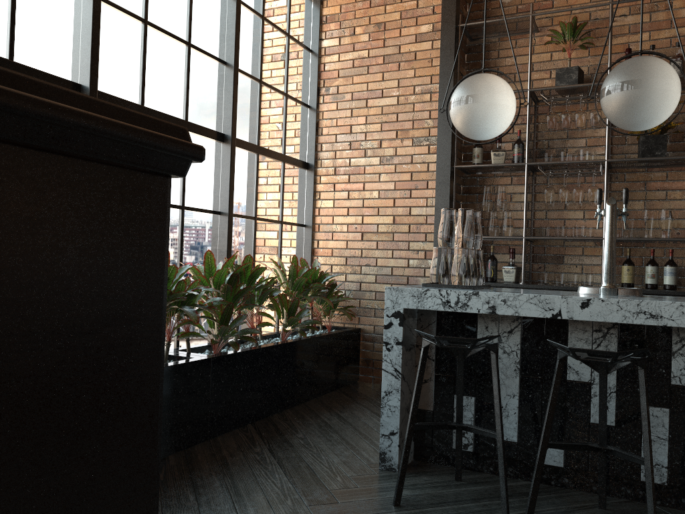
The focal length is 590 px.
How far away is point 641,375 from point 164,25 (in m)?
3.28

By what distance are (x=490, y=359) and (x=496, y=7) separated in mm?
3463

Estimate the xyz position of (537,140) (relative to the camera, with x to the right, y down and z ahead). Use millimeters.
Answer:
(1613, -960, 4907)

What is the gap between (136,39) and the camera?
3.50 metres

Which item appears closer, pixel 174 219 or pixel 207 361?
pixel 207 361

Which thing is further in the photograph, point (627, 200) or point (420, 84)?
point (420, 84)

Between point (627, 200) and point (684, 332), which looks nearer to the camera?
point (684, 332)

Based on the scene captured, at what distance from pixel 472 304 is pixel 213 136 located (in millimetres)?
2306

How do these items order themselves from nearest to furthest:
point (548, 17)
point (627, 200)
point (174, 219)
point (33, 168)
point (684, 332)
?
1. point (33, 168)
2. point (684, 332)
3. point (627, 200)
4. point (174, 219)
5. point (548, 17)

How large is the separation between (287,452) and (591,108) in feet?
11.6

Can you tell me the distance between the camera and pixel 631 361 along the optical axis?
2249 millimetres

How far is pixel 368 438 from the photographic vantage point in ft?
11.3

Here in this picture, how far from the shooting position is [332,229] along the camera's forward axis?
17.2ft

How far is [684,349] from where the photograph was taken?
254cm

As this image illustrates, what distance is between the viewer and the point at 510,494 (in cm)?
266

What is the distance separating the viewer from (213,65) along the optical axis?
4.14 metres

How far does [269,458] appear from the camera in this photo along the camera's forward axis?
9.90 ft

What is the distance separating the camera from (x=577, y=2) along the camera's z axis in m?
4.78

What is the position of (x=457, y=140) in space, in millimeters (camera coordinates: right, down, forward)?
(932, -942, 4817)

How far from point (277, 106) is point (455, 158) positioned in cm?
151

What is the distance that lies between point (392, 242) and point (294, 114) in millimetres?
1396

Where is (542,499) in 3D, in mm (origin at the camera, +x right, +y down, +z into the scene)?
(877, 1065, 2606)

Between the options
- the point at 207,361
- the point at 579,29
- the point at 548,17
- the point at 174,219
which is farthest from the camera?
the point at 548,17
